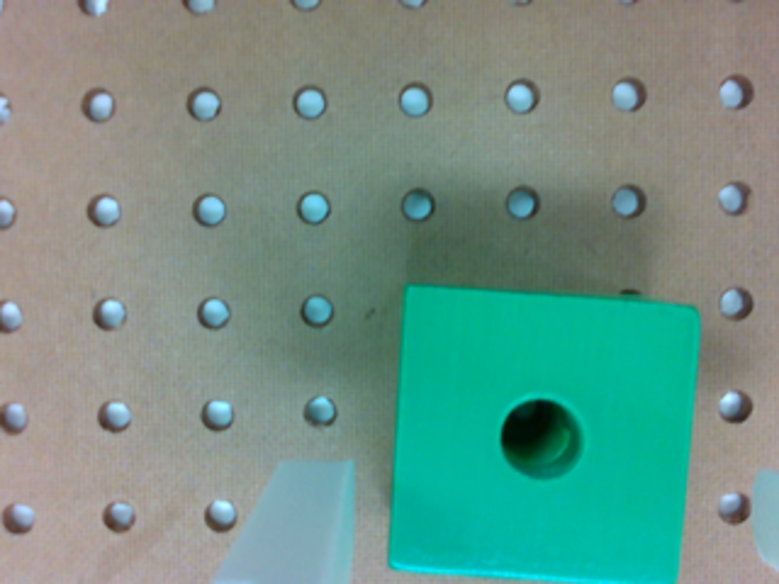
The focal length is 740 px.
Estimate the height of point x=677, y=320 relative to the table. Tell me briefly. It's 3.1 cm up.
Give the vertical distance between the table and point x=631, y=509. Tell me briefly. It's 3.2 cm up.
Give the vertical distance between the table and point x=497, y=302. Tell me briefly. It's 3.1 cm up.
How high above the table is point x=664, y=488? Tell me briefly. It's 3.1 cm up.
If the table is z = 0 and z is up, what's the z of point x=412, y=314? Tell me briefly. Its height is 3.1 cm.
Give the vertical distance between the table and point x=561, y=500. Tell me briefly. Its height is 3.2 cm.
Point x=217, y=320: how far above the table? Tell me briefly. It's 0.0 cm up.
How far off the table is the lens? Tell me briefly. It's 18.1 cm up.
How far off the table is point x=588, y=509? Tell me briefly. Its height is 3.2 cm.
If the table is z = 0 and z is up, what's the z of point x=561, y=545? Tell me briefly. It's 3.2 cm up.
